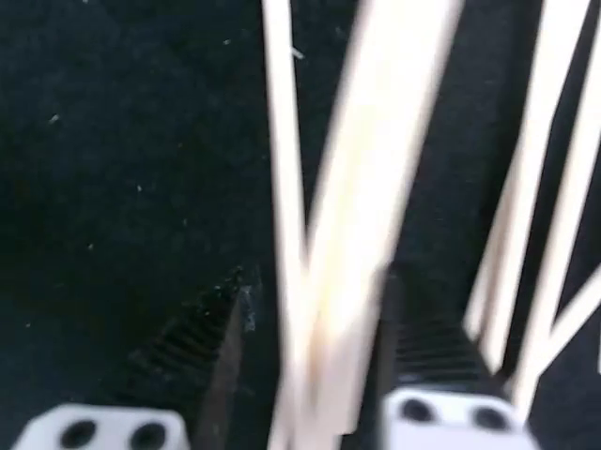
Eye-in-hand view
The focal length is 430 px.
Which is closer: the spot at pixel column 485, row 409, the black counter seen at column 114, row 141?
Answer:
the spot at pixel column 485, row 409
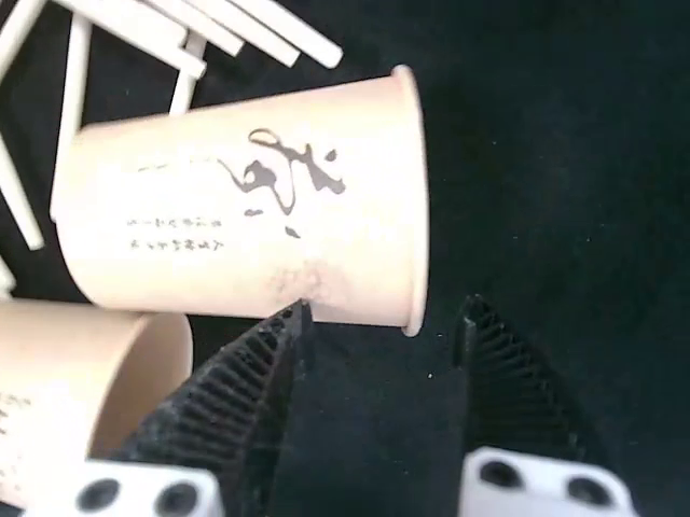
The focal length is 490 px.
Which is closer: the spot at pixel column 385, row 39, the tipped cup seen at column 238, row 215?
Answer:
the tipped cup seen at column 238, row 215
